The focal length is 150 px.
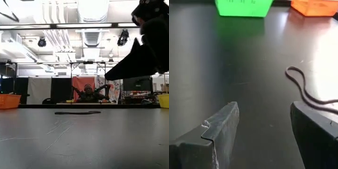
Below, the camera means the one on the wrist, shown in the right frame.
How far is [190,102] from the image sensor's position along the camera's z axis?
0.192 meters

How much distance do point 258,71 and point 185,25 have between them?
0.677 ft

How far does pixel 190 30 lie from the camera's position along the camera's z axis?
1.049 ft

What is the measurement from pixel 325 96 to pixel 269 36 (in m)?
0.193

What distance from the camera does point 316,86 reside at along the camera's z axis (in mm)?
253

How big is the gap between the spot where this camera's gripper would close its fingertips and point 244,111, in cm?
8.9

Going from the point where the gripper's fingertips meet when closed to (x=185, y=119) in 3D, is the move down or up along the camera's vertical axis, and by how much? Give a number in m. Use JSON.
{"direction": "down", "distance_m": 0.021}

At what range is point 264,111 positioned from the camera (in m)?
0.199

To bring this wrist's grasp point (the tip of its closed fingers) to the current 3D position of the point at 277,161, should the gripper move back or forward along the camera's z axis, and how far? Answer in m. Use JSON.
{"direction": "forward", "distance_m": 0.047}

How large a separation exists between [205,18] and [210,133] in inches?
14.92

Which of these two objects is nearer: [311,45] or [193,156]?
[193,156]

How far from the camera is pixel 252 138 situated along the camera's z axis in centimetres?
17.0

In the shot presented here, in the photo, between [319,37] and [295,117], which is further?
[319,37]

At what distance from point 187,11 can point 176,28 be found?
0.330 feet

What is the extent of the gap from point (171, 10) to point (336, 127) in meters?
0.448

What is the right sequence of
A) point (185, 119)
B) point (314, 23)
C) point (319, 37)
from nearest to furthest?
1. point (185, 119)
2. point (319, 37)
3. point (314, 23)

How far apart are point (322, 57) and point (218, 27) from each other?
0.797 ft

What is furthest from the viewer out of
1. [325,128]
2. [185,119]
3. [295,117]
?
[185,119]

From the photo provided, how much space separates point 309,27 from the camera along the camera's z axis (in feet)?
1.435

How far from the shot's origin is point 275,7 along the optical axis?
52.3cm

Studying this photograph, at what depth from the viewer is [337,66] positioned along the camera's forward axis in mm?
308

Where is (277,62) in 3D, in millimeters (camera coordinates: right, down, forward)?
(45, -41, 284)

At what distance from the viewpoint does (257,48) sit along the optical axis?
31.0 centimetres

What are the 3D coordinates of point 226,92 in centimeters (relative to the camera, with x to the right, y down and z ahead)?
(-3.8, 1.1, 21.2)

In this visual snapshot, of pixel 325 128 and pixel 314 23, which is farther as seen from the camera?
pixel 314 23

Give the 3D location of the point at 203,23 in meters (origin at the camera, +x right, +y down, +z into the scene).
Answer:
(-0.115, -0.141, 0.352)

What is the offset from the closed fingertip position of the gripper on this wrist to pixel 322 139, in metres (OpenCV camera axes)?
(0.020, 0.005, -0.043)
